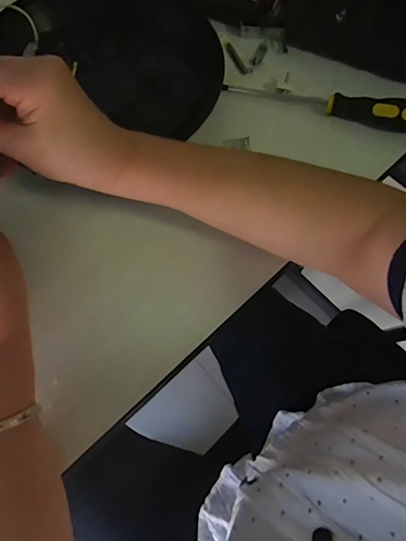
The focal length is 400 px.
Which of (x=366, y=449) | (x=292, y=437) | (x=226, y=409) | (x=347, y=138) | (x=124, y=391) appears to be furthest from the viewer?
(x=226, y=409)

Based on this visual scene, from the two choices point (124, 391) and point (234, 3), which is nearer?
point (124, 391)

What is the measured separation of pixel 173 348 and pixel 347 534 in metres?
0.17

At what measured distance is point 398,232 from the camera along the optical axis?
284 millimetres

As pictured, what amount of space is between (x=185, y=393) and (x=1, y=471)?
0.48 meters

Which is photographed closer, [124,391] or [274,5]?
[124,391]

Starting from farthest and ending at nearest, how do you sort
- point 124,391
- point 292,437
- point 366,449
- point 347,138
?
point 347,138
point 292,437
point 124,391
point 366,449

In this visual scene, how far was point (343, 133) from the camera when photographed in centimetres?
40.8

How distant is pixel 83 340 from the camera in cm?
34.0

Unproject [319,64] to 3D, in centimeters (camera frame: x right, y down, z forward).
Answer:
(13.2, -23.3, 42.6)

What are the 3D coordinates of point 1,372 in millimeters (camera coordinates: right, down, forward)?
(-126, 63, 259)

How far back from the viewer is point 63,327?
0.34 meters

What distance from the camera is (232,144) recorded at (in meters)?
0.39

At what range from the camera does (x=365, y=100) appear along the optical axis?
38.9 cm

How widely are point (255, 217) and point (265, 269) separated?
0.204 ft

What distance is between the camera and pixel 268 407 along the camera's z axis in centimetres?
59.3

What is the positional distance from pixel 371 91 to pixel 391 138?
0.06 metres

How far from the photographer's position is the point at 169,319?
351 millimetres

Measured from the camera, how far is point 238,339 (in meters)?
0.60

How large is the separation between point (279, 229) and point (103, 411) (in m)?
0.20

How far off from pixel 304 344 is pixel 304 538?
0.33 m

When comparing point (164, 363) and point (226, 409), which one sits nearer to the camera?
point (164, 363)

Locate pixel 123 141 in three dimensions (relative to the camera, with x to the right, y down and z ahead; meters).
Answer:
(-0.053, -0.087, 0.258)
